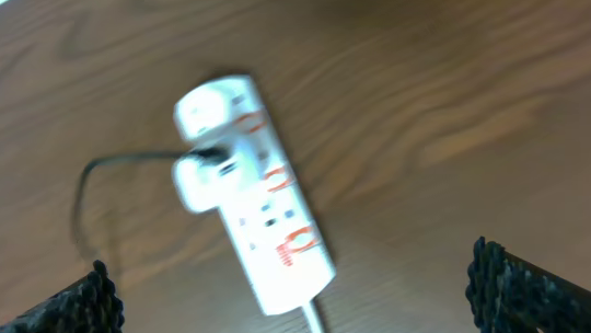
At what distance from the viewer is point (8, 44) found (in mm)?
382

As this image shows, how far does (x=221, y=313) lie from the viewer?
12.91 inches

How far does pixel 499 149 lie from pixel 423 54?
105 millimetres

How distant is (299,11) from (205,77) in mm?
111

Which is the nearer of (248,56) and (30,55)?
(248,56)

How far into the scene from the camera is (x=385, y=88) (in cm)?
32.1

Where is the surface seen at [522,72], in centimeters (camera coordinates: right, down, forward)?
(19.3, -8.0, 30.5)

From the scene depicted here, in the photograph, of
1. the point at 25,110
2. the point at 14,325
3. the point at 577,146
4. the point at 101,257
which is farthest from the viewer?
the point at 25,110

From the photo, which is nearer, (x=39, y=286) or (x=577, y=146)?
(x=577, y=146)

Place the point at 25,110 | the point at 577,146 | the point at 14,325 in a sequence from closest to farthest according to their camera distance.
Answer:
the point at 14,325 → the point at 577,146 → the point at 25,110

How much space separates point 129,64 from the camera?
359mm

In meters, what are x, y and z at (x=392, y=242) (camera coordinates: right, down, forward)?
(0.083, 0.065, 0.311)

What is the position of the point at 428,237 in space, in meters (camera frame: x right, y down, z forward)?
(0.113, 0.060, 0.307)

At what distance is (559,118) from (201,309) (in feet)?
1.157

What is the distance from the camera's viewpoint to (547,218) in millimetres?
295

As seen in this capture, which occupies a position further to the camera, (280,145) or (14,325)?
(280,145)

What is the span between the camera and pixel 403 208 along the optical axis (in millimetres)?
311

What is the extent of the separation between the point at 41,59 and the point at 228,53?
0.217 metres

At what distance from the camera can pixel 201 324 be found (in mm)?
330

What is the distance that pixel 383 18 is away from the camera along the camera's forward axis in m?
0.325

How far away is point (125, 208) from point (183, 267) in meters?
0.085

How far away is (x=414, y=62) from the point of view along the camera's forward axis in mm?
319

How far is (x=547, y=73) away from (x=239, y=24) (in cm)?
27.7
